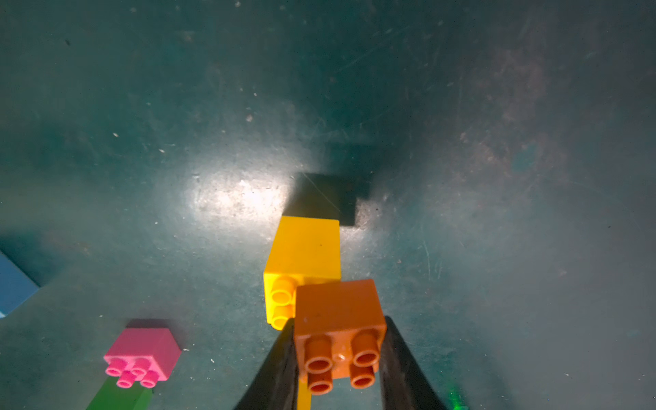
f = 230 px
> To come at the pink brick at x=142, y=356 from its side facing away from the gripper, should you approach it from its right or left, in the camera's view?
left
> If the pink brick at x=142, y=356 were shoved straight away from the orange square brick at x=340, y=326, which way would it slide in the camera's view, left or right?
left
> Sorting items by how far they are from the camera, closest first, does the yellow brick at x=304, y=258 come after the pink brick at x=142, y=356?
no
